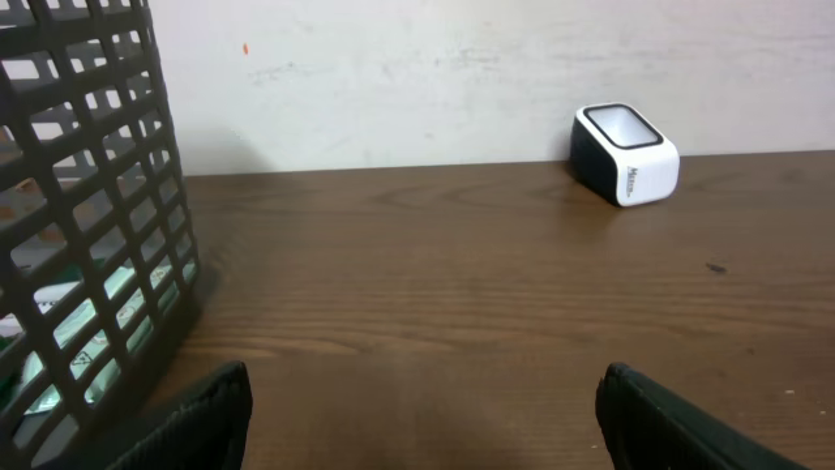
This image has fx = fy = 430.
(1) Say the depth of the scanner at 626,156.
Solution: 18.4in.
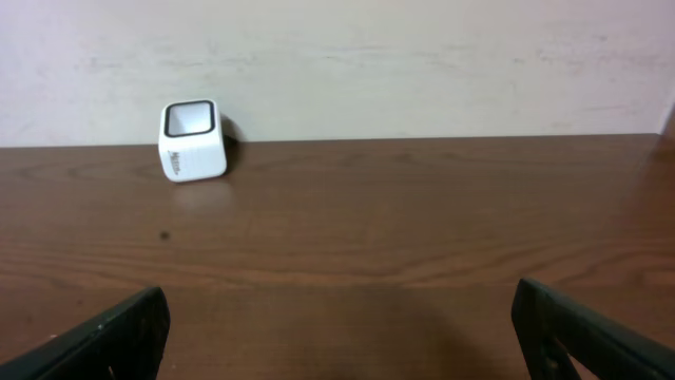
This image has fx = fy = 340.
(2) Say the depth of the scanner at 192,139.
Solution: 18.9in.
